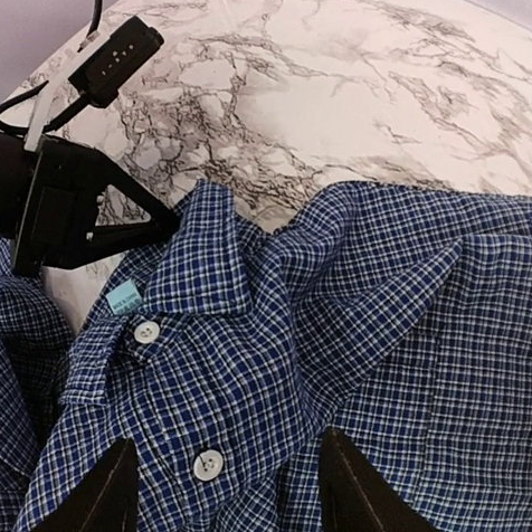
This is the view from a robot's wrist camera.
**Question:** how to center the jaws on the white button located at (210, 462)? left or right, up or down, how much
**Answer:** 0.4 cm left, 3.8 cm down

**Question:** Figure out whether the garment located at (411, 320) lies left or right of the hand.
**Answer:** right

**Question:** If we only count the gripper's forward direction, how far is the garment from the fingertips?
**Answer:** about 7.6 cm

